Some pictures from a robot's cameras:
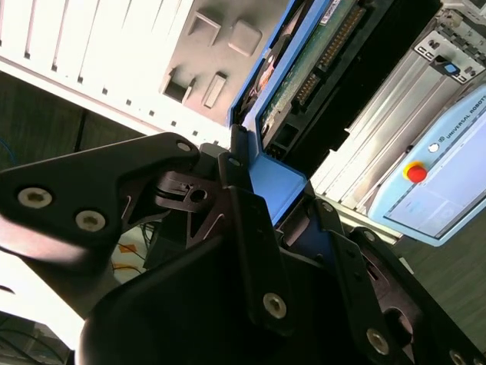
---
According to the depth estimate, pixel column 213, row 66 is 46.1 cm from the camera.
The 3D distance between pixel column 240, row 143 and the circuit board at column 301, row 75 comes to 4.1 cm.
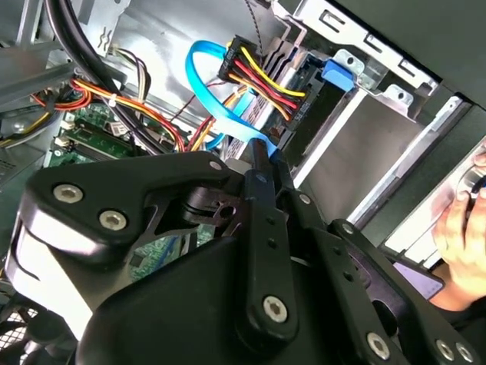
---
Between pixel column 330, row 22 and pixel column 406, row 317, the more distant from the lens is pixel column 330, row 22.
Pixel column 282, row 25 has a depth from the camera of 28.3 cm.
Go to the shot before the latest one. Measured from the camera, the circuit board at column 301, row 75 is 13.4 cm away.
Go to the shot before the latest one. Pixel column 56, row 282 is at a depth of 6.4 cm.
